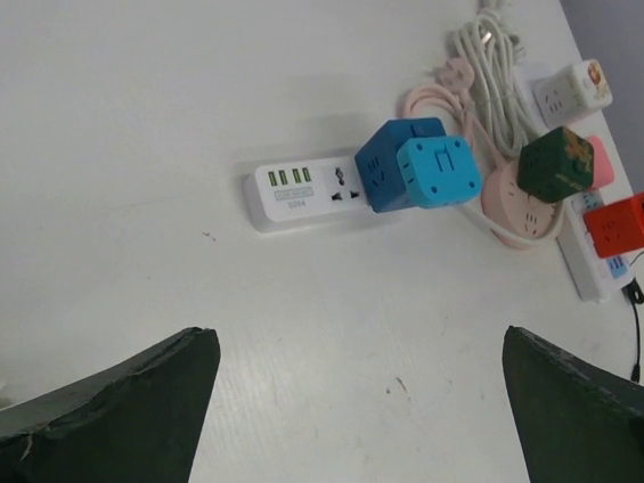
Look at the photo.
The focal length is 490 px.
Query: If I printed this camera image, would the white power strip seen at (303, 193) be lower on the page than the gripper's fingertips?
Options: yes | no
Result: no
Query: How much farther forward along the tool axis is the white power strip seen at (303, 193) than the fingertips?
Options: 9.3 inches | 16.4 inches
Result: 9.3 inches
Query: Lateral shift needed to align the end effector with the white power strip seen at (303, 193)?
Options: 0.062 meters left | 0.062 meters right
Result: 0.062 meters left
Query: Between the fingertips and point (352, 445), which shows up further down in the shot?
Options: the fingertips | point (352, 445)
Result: point (352, 445)
